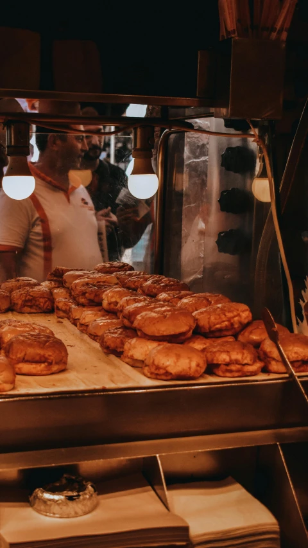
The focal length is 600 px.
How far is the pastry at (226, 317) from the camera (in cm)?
259.8
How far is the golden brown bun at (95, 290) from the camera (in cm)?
343.9
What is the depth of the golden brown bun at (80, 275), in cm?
392.1
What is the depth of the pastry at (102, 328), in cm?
296.7
